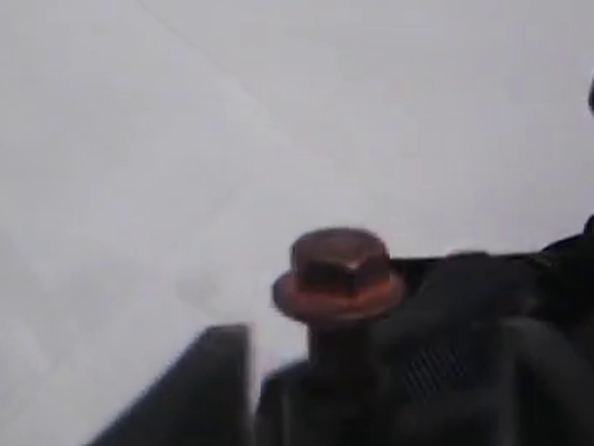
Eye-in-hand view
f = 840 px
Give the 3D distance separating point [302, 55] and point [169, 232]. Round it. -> Roughly 0.18 meters
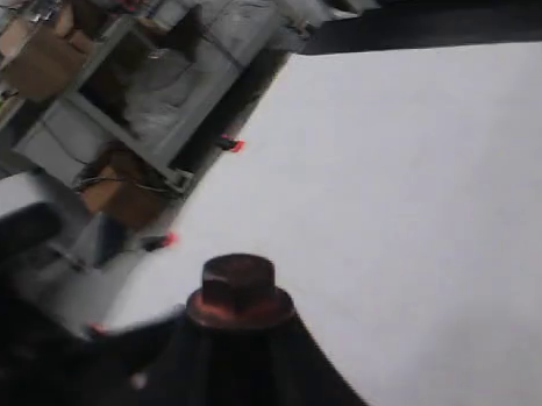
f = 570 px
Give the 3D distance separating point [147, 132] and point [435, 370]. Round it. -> Roughly 2.38 meters
